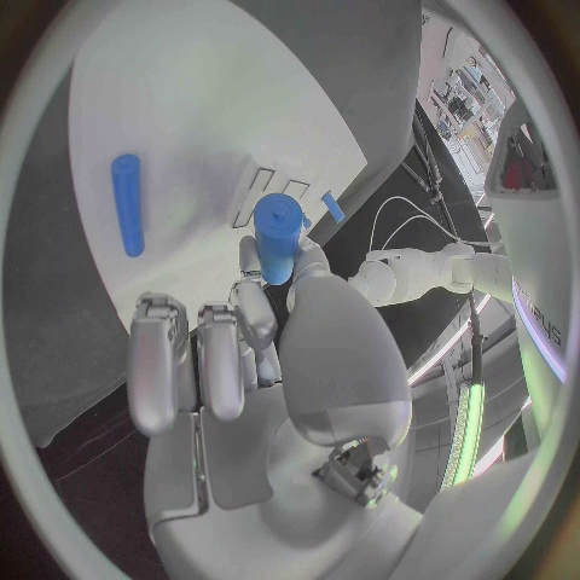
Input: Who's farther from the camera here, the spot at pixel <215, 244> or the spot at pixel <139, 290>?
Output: spot at pixel <215, 244>
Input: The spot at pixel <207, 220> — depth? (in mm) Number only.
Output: 130
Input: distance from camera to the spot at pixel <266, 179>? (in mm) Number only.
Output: 122
